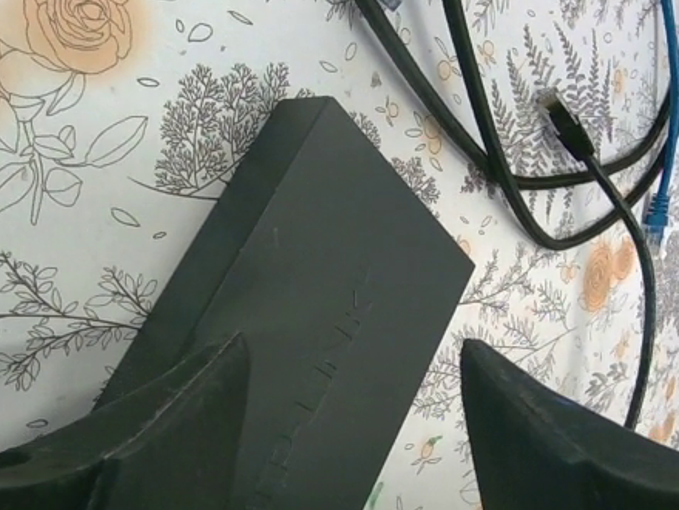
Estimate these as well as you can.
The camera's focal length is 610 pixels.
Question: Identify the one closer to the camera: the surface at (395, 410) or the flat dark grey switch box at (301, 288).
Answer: flat dark grey switch box at (301, 288)

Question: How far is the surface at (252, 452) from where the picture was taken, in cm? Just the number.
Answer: 17.2

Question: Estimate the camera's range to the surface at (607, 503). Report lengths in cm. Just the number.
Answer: 6.0

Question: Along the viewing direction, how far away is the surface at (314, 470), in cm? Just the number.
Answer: 18.9

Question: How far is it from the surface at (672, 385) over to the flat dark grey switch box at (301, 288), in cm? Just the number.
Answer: 47.3

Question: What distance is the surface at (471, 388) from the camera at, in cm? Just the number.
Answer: 13.2

